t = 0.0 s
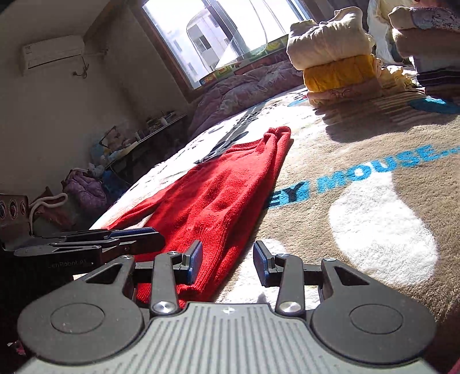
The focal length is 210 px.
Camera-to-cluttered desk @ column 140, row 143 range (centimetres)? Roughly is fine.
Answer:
154
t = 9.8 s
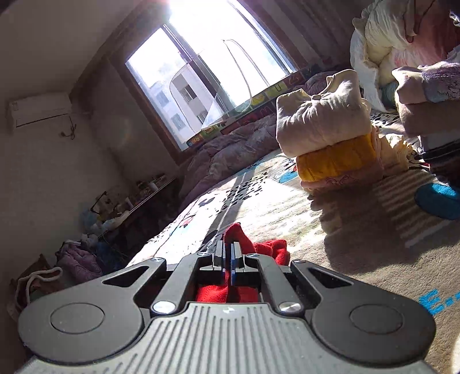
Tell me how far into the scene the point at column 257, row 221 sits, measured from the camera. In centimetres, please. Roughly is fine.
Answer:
55
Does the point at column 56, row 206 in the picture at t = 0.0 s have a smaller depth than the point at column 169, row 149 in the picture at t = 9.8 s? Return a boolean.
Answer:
True
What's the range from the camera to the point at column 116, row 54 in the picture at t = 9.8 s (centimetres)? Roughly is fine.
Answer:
181
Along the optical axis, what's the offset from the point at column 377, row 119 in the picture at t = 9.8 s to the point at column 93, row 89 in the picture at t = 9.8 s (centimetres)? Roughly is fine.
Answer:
142
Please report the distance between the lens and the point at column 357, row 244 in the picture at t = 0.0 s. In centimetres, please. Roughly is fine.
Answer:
14
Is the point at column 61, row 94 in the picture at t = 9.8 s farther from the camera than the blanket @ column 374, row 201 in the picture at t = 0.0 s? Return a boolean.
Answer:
True
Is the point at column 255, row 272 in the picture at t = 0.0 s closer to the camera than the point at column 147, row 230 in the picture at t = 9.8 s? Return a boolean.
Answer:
True
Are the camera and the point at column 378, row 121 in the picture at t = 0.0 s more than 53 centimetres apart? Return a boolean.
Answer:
False
